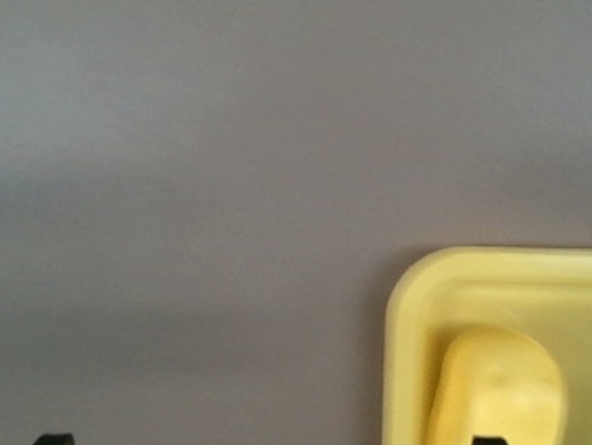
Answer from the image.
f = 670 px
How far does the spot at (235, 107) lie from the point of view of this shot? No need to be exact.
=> about 35 cm
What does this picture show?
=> A yellow tray holding a rounded yellow object sits in the lower right of a plain greyish surface, with dark gripper tips just visible at the bottom edge.
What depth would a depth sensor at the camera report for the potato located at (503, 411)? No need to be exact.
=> about 31 cm
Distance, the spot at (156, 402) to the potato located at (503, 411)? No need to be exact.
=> about 19 cm
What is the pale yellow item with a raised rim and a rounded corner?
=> A tray or shallow container
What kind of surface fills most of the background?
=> A plain, greyish-brown surface
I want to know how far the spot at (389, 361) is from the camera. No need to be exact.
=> about 34 cm
